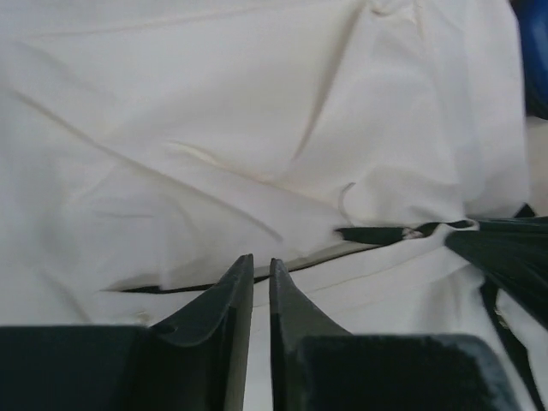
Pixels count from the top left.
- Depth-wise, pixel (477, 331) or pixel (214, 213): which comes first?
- pixel (214, 213)
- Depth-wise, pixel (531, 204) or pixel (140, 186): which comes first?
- pixel (140, 186)
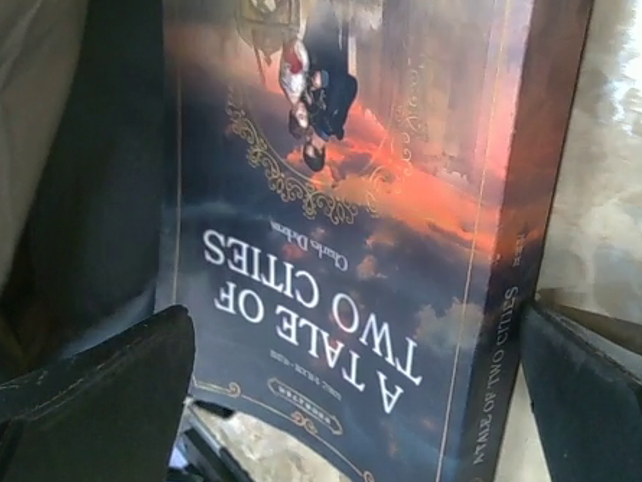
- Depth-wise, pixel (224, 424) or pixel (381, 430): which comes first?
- pixel (381, 430)
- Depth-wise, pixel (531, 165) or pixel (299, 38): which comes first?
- pixel (531, 165)
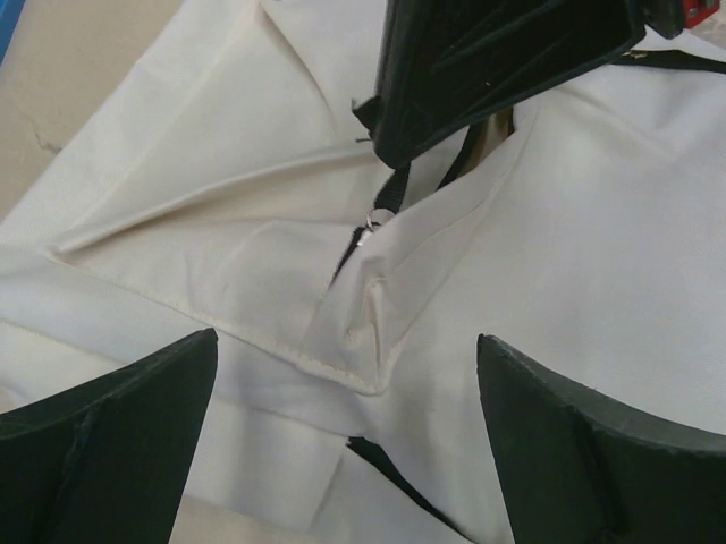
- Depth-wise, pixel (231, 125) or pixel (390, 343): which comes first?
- pixel (390, 343)
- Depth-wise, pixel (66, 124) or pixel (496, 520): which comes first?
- pixel (496, 520)
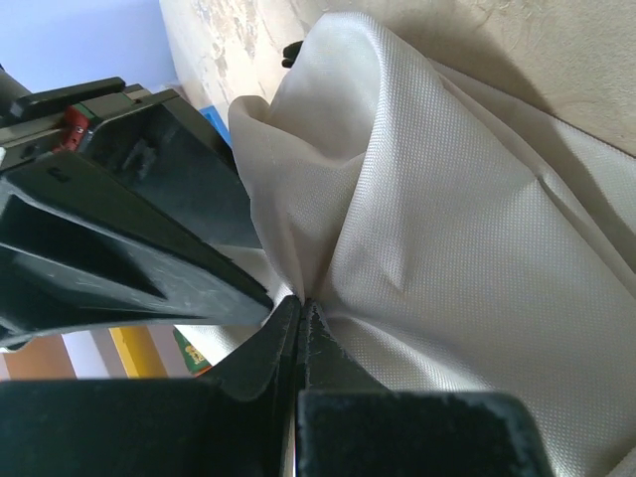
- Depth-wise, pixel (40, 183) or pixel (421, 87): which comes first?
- pixel (40, 183)
